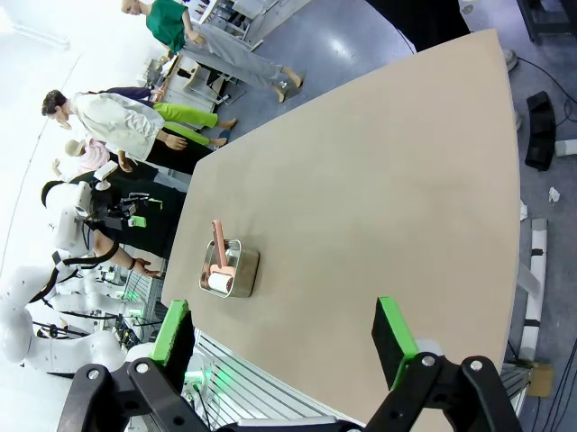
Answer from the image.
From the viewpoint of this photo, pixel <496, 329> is 0.29 m away.
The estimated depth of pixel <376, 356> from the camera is 0.40 m.
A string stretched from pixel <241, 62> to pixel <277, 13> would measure 2.00 m.
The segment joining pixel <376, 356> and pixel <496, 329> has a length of 0.17 m.
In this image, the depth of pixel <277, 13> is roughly 3.72 m.
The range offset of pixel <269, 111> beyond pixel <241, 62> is 0.65 m.
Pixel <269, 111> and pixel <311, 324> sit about 2.81 m from each other.
